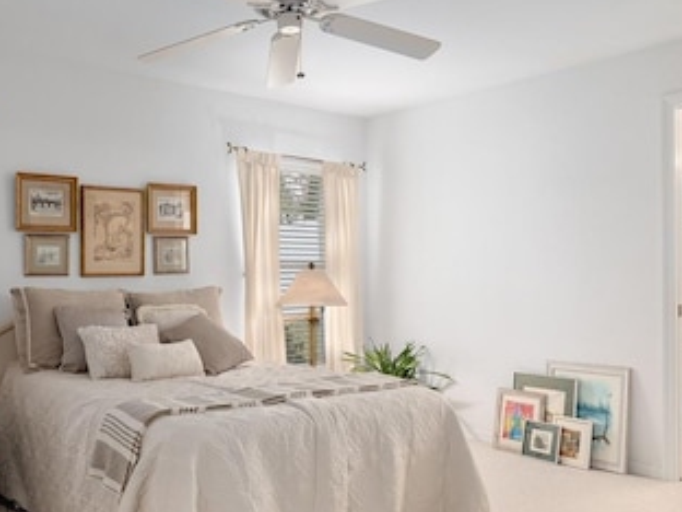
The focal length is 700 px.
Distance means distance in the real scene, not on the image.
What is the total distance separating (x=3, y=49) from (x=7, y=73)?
0.15 m

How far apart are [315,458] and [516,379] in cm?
290

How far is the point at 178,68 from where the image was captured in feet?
15.0

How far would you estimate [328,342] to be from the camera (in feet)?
18.9

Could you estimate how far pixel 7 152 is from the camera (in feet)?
13.1

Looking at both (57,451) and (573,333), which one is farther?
(573,333)

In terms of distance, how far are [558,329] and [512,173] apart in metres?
1.16

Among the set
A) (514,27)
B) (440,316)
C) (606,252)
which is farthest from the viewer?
(440,316)

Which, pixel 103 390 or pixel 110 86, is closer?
pixel 103 390

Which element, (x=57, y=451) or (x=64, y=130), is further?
(x=64, y=130)

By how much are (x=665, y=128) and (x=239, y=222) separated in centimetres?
282

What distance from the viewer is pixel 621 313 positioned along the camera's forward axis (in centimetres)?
483

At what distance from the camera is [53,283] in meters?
4.19

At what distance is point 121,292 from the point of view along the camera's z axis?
4.23 meters

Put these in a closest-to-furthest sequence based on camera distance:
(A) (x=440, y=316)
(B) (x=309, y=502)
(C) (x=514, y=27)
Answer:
(B) (x=309, y=502) → (C) (x=514, y=27) → (A) (x=440, y=316)

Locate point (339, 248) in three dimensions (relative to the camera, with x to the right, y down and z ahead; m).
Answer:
(-0.04, -0.06, 5.97)

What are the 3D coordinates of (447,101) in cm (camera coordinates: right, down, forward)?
(79, -121, 576)

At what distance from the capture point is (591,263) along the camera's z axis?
4.98 meters

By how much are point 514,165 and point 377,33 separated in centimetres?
261

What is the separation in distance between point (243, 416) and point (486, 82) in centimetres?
354

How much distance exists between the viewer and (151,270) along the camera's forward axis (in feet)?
15.4

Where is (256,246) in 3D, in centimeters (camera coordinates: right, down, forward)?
(-66, -7, 526)

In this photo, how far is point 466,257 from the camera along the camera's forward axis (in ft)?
18.6
